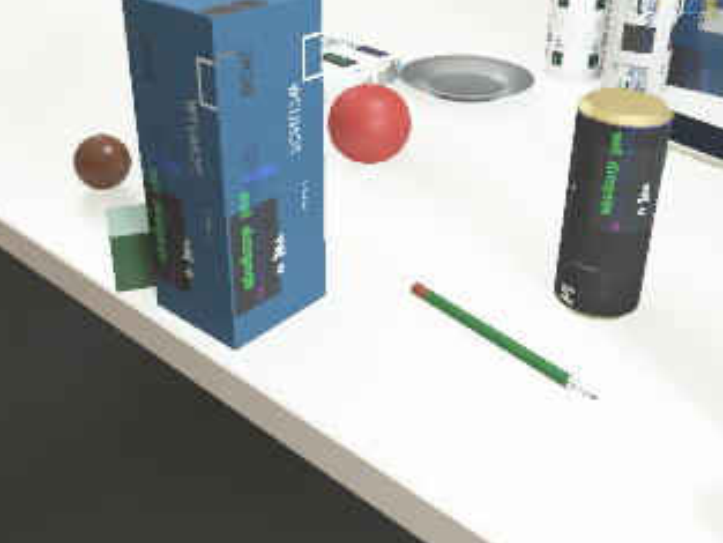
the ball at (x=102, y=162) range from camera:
63.4 centimeters.
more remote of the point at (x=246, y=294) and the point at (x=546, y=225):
The point at (x=546, y=225).
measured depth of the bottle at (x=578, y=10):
84.7 centimeters.
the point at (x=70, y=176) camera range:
68.1 centimeters.
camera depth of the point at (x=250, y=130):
43.3 centimeters.
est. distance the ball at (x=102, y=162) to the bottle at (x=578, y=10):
50.8 centimeters.
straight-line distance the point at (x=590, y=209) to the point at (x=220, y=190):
20.8 centimeters.
